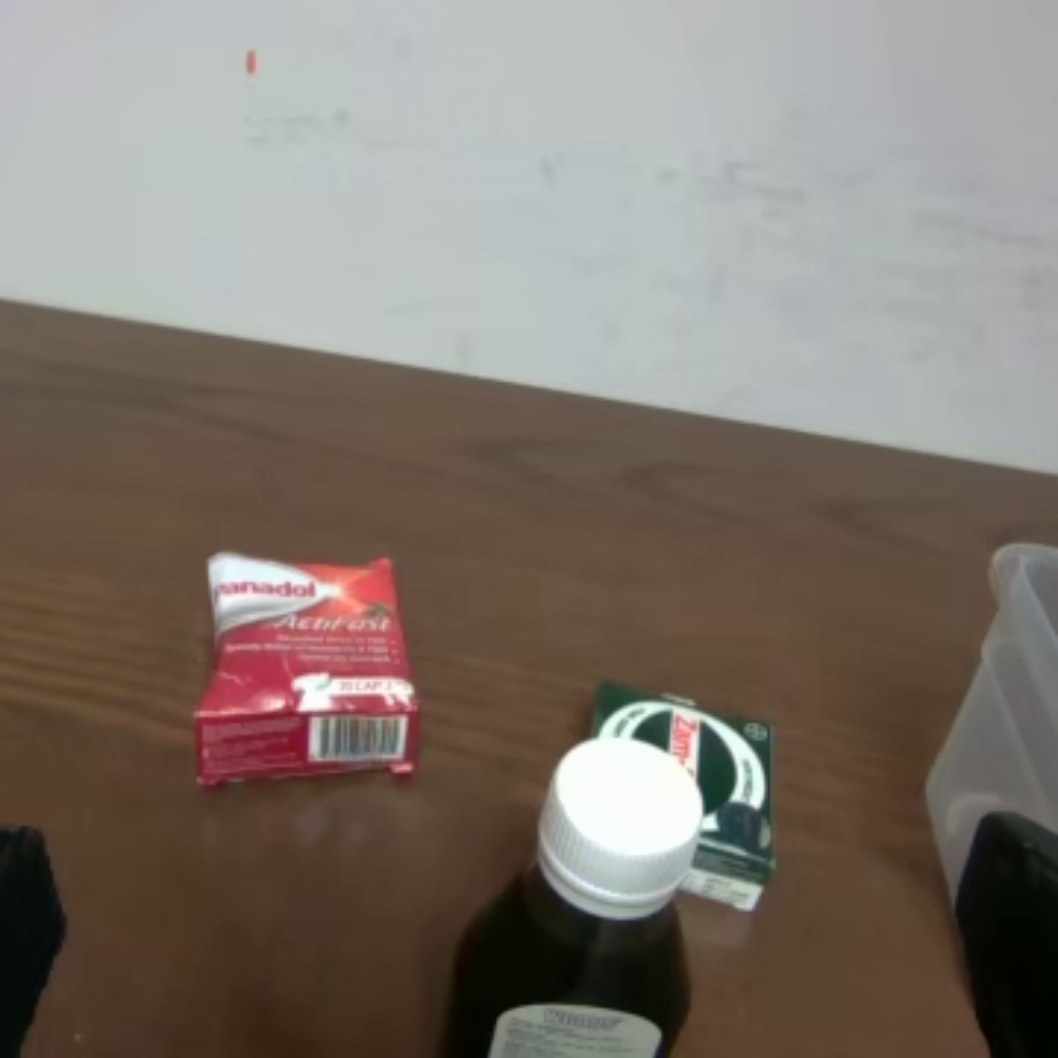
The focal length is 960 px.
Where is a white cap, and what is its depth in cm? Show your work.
Location: (618, 824)
Opposite edges: (597, 915), (640, 744)
Apparent span = sqrt((640 - 597)**2 + (915 - 744)**2) = 176 px
Real span ~ 3.3 cm
Depth = focal length * real span / apparent span = 960 * 3.3 / 176 = 18.0 cm
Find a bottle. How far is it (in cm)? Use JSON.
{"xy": [574, 959], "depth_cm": 18.6}
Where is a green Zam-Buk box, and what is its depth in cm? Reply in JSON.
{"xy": [718, 745], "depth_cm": 31.8}
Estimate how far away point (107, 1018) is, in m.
0.242
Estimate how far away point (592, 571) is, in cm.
44.9
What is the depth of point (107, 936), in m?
0.261
